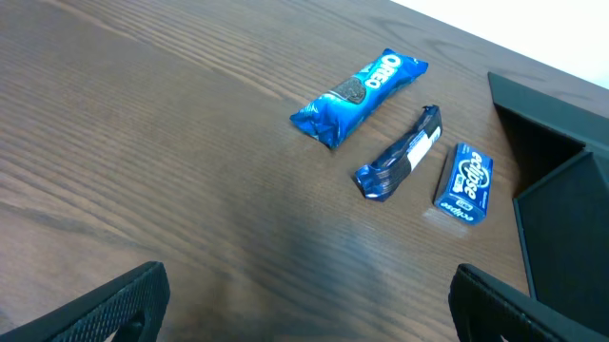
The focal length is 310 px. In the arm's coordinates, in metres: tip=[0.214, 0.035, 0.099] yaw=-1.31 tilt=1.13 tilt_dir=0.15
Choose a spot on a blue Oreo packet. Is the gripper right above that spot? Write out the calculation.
Blue Oreo packet: at (333, 115)
Going straight down, the gripper lands at: (257, 341)
Gap right in the picture ≈ 0.042 m
Gap up in the picture ≈ 0.165 m
Picture right, in the arm's axes = (cos(yaw), sin(yaw)) = (cos(-1.31), sin(-1.31)) = (0.258, -0.966)
Picture up, in the arm's axes = (-sin(yaw), cos(yaw)) = (0.966, 0.258)
Move = gap right * picture right + gap up * picture up = 0.042 * (0.258, -0.966) + 0.165 * (0.966, 0.258) = (0.170, 0.002) m
New position = tip + move = (0.214, 0.035) + (0.170, 0.002) = (0.384, 0.037) m
Distance to move = sqrt(0.170^2 + 0.002^2) = 0.170 m
Lined up (within 0.02 m)? 0.170 >= 0.02, so no
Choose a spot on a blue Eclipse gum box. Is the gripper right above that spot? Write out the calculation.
Blue Eclipse gum box: at (463, 188)
Going straight down, the gripper lands at: (257, 341)
Gap right in the picture ≈ 0.163 m
Gap up in the picture ≈ 0.121 m
Picture right, in the arm's axes = (cos(yaw), sin(yaw)) = (cos(-1.31), sin(-1.31)) = (0.258, -0.966)
Picture up, in the arm's axes = (-sin(yaw), cos(yaw)) = (0.966, 0.258)
Move = gap right * picture right + gap up * picture up = 0.163 * (0.258, -0.966) + 0.121 * (0.966, 0.258) = (0.159, -0.126) m
New position = tip + move = (0.214, 0.035) + (0.159, -0.126) = (0.373, -0.091) m
Distance to move = sqrt(0.159^2 + (-0.126)^2) = 0.203 m
Lined up (within 0.02 m)? 0.203 >= 0.02, so no
